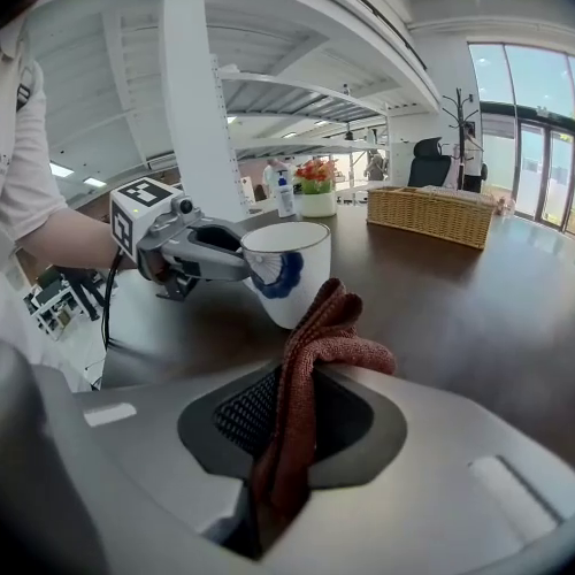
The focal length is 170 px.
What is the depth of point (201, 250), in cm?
16.4
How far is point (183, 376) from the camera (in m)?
0.14
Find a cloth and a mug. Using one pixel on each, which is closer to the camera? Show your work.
Cloth: at (323, 335), depth ≈ 10.1 cm
Mug: at (288, 257), depth ≈ 13.5 cm
Depths: 10.1 < 13.5
Closer: cloth
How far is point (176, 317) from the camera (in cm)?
22.4
